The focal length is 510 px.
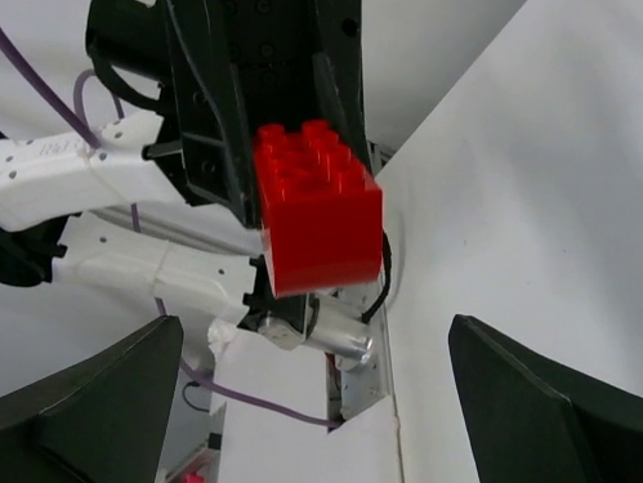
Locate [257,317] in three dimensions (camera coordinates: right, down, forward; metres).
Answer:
(-0.068, 0.081, 0.538)

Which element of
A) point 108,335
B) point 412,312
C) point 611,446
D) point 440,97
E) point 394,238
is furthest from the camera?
point 108,335

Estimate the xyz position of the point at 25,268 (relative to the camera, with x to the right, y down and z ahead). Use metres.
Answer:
(-0.271, 0.025, 0.461)

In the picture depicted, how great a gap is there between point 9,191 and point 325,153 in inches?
13.51

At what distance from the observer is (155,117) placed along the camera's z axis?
1.230ft

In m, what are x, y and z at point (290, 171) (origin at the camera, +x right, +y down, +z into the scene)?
(-0.009, -0.020, 0.148)

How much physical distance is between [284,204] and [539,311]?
1.103ft

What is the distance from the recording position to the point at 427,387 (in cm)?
49.3

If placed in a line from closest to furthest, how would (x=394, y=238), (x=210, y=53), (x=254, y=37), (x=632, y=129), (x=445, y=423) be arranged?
(x=210, y=53) → (x=254, y=37) → (x=632, y=129) → (x=445, y=423) → (x=394, y=238)

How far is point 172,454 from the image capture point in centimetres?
178.4

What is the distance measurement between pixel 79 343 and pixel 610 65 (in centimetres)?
137.5

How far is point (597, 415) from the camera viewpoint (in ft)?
0.24

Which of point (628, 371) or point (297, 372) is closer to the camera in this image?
point (628, 371)

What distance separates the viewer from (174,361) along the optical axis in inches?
5.45

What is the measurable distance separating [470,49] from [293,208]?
668 mm

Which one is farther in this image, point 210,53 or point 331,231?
point 210,53

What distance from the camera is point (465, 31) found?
2.272 ft

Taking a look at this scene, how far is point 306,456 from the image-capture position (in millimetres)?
642

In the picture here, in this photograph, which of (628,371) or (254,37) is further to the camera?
(628,371)

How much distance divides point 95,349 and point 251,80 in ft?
4.48

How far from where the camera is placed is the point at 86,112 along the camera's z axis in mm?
771

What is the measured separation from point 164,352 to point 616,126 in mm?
404

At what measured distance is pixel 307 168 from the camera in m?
0.15
